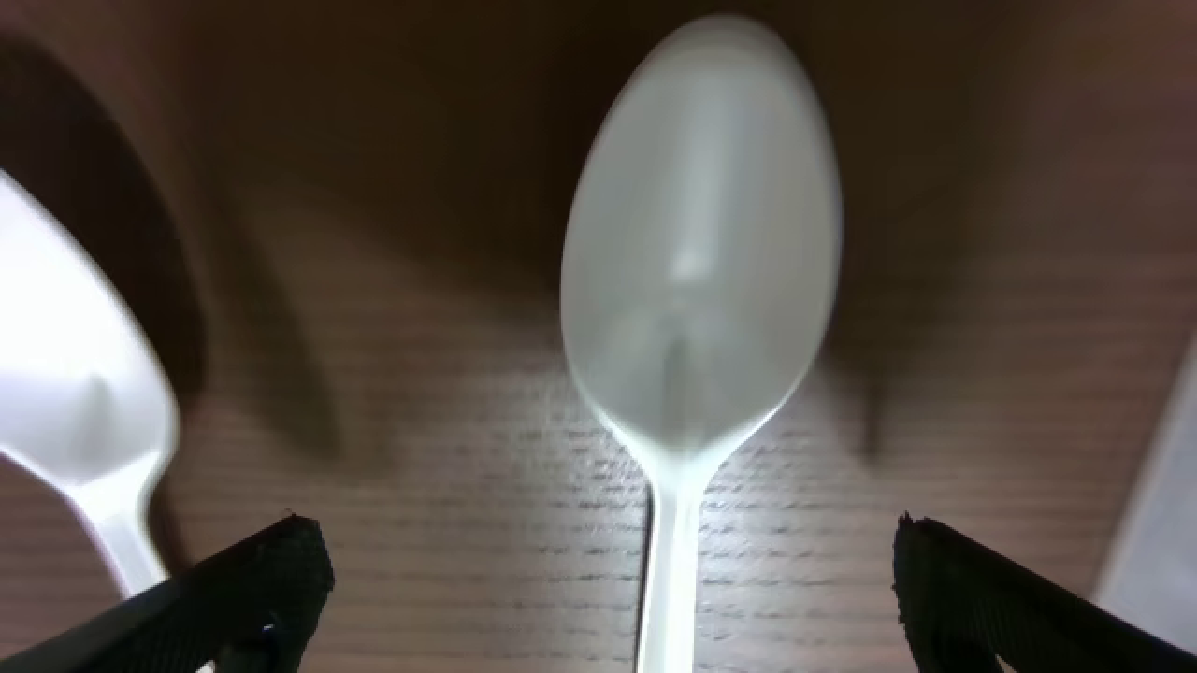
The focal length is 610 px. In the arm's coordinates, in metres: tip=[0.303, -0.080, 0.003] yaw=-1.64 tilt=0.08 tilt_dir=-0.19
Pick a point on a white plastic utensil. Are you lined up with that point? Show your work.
White plastic utensil: at (700, 264)
Going straight down, the gripper lands at: (597, 493)
Error right in the picture ≈ 0.014 m
Error up in the picture ≈ 0.046 m
Picture right, in the arm's axes = (cos(yaw), sin(yaw)) = (cos(-1.64), sin(-1.64)) = (-0.069, -0.998)
Picture up, in the arm's axes = (-sin(yaw), cos(yaw)) = (0.998, -0.069)
Move = error right × picture right + error up × picture up = 0.014 × (-0.069, -0.998) + 0.046 × (0.998, -0.069) = (0.045, -0.017) m
Goal = tip + move = (0.303, -0.080) + (0.045, -0.017) = (0.348, -0.097) m
Distance to move = √(0.045² + (-0.017)²) = 0.048 m
Lined up (within 0.02 m)? 0.048 ≥ 0.02, so no
